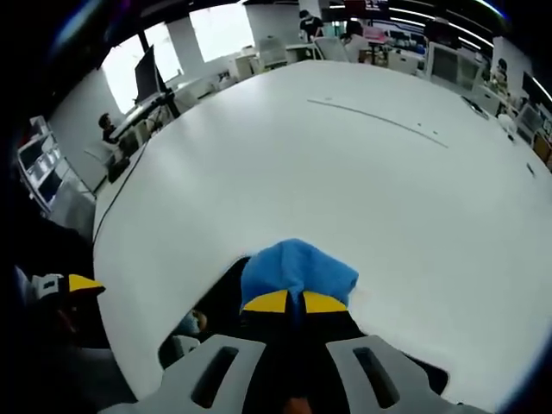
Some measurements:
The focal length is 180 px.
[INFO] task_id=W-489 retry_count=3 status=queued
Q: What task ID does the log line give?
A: The task ID is W-489.
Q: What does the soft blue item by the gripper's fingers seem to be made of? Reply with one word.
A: Fabric
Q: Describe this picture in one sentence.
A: A gripper with yellow-tipped fingers is at a blue cloth on a large white table, with people and desks in an office behind it.
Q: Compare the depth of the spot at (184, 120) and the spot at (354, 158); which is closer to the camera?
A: The spot at (354, 158)
